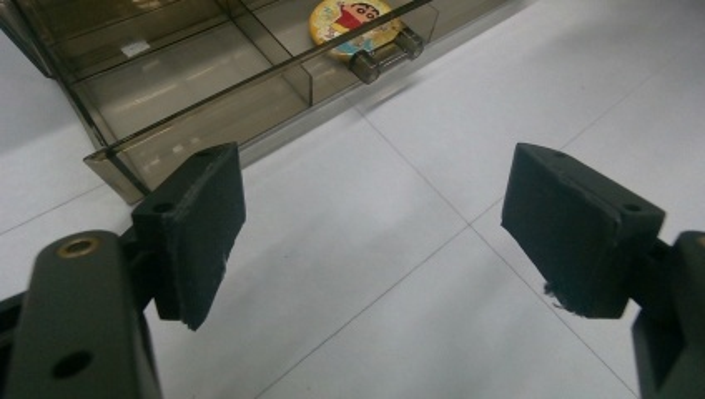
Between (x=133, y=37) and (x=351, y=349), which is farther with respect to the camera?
(x=133, y=37)

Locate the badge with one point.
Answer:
[350,25]

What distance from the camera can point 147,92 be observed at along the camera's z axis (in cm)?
15.2

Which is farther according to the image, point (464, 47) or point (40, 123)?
point (464, 47)

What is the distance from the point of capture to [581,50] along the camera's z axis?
0.186 meters

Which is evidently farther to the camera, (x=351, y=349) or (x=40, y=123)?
(x=40, y=123)

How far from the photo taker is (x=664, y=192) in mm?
149

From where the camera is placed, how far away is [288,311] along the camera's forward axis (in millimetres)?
116

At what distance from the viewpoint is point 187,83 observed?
0.513 feet

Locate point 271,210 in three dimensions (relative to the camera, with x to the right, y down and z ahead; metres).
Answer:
(-0.029, 0.004, 0.132)

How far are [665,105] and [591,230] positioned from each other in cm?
15.6

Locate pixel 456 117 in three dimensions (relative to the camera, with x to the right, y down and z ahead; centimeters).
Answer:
(4.6, -3.6, 15.9)

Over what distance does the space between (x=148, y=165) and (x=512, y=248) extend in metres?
0.130

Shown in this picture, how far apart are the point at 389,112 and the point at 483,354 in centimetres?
10.1

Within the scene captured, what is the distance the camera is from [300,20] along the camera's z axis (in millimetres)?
181

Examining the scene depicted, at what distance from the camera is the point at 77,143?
0.138 m

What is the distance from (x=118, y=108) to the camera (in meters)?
0.147

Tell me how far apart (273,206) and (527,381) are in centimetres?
10.2
